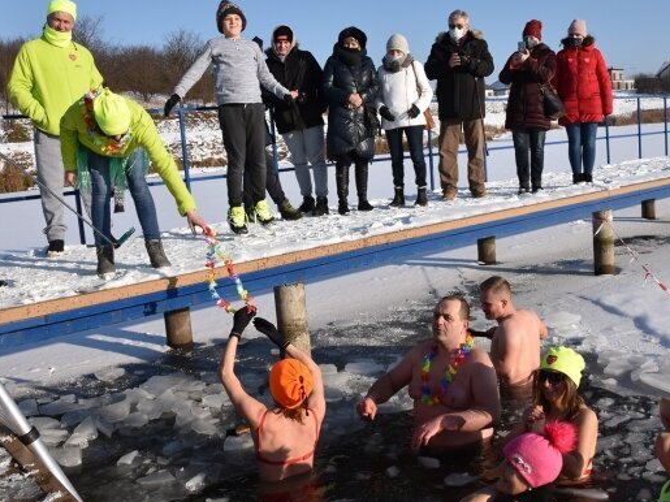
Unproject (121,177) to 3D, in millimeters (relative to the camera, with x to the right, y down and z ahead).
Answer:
(-1355, -470, 5203)

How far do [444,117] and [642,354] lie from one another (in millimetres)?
3347

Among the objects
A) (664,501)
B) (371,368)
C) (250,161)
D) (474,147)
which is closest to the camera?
(664,501)

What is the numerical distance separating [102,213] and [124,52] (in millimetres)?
32010

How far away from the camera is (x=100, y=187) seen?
17.1ft

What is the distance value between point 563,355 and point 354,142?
13.6 ft

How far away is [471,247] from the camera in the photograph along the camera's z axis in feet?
32.3

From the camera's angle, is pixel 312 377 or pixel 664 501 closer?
pixel 664 501

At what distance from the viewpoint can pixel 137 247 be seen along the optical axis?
6413mm

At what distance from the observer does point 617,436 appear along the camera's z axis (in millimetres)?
3863

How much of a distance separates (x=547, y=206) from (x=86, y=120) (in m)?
3.94

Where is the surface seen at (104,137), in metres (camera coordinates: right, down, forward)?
(-1.41, -0.70, 5.00)

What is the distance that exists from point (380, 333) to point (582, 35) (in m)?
4.07

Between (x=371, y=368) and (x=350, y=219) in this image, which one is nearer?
(x=371, y=368)

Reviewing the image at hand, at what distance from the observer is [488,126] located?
95.0 ft

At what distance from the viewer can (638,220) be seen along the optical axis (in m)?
11.6

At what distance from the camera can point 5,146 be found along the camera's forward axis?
812 inches

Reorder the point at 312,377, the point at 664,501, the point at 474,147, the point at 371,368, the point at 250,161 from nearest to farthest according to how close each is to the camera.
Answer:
the point at 664,501, the point at 312,377, the point at 371,368, the point at 250,161, the point at 474,147

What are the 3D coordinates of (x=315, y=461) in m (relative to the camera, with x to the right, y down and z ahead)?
(-0.09, 1.00, 3.87)

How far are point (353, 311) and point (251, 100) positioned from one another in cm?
199

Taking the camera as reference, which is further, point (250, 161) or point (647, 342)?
point (250, 161)

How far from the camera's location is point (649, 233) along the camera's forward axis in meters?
10.3

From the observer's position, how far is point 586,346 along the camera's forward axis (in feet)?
17.5
